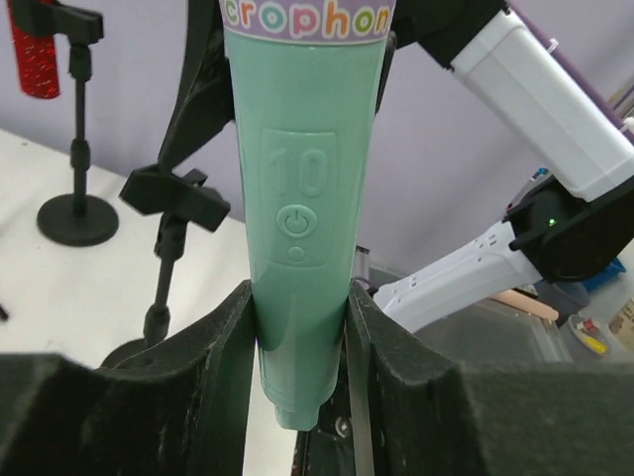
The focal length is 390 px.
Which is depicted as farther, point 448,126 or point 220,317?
point 448,126

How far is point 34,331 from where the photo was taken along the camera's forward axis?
1.538 ft

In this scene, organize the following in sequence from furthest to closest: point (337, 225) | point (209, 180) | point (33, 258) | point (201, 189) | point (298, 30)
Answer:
1. point (209, 180)
2. point (33, 258)
3. point (201, 189)
4. point (337, 225)
5. point (298, 30)

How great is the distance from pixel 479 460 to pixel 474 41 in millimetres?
312

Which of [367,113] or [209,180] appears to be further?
[209,180]

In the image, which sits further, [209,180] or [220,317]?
[209,180]

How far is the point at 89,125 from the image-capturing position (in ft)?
2.305

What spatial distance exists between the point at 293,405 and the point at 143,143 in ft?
2.297

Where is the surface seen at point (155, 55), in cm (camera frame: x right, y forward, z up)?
(-26.4, 61.6, 30.0)

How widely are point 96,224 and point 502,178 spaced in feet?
2.268

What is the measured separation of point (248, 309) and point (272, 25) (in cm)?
7.9

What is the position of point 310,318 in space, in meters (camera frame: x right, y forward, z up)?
(-0.003, 0.119, -0.023)

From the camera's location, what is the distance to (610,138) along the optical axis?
12.08 inches

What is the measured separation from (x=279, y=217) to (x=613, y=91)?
709mm

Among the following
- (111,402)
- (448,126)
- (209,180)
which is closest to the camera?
(111,402)

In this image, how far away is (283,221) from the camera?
99mm

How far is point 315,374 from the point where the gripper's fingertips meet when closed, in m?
0.031

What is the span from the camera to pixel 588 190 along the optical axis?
0.331 meters

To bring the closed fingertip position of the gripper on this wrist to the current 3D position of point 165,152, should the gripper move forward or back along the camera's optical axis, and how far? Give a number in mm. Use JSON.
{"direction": "forward", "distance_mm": 108}

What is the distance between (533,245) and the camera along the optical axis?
1.207 ft

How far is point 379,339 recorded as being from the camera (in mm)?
89

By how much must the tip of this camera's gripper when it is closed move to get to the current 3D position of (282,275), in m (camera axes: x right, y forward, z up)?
(-0.004, -0.039, 0.010)

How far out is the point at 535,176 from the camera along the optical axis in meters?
0.676

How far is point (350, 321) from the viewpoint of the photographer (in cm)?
11.5

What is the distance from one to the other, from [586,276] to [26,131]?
0.912 m

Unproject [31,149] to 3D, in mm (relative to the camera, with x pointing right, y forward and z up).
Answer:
(-509, 677, 165)

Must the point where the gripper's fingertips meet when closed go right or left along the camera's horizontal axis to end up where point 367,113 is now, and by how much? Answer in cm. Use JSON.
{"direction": "right", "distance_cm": 1.7}
